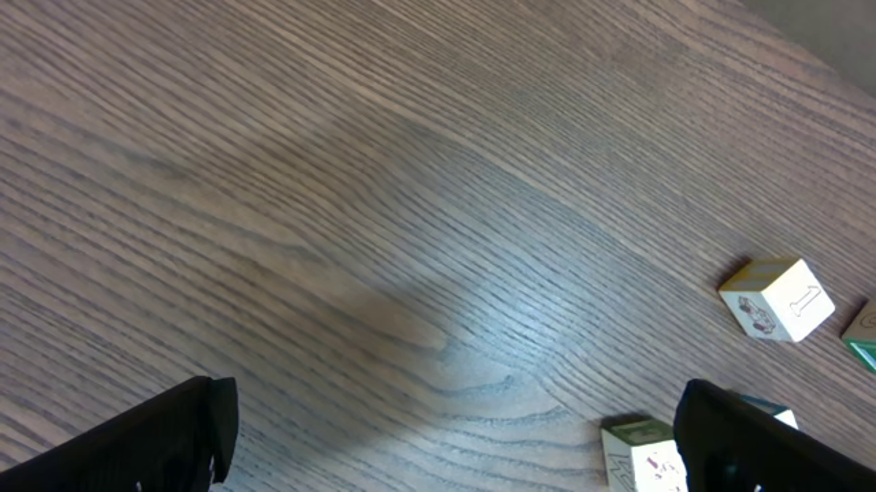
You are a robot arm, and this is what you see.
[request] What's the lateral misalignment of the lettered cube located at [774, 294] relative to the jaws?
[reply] Around 16.2 cm to the right.
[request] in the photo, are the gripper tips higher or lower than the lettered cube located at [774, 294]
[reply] The gripper tips are lower in the photo.
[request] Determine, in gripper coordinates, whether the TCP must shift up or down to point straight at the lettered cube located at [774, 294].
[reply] Go down.
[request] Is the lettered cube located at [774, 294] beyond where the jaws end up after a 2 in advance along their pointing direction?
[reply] yes
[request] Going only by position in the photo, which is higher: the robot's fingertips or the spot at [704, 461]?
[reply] In the photo, the robot's fingertips appear higher than the spot at [704, 461].
